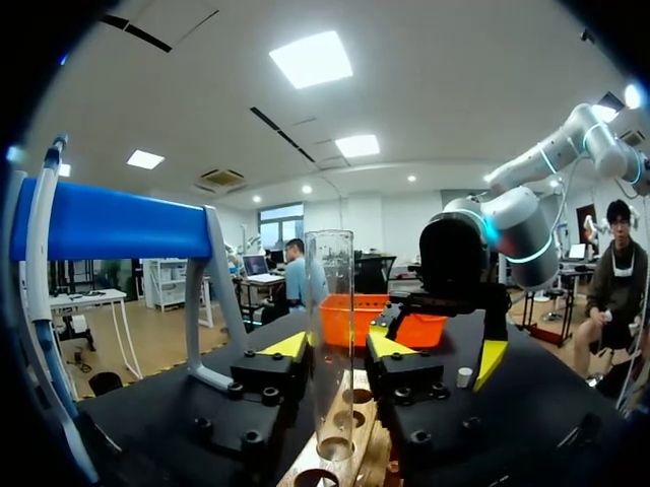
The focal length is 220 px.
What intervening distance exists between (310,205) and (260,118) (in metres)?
3.531

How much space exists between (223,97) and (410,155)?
118.26 inches

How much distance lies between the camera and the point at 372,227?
16.804ft

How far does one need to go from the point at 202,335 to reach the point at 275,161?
2.941m

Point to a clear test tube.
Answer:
(330, 324)

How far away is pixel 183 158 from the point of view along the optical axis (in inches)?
101.86

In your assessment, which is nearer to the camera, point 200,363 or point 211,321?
point 200,363

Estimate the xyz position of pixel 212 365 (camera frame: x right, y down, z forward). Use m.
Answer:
(-0.229, 0.208, 0.314)

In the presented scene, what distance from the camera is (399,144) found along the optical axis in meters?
2.952

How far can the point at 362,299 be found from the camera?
562 millimetres

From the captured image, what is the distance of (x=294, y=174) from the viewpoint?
4001 millimetres

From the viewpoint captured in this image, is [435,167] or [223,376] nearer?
[223,376]

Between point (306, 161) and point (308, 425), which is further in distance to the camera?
point (306, 161)

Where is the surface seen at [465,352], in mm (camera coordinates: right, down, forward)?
(256, 194, 337)

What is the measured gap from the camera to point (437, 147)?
9.580 feet

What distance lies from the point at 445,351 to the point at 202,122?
9.847ft

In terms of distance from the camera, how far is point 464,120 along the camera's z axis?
2.047 m

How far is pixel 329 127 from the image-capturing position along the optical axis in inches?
97.76
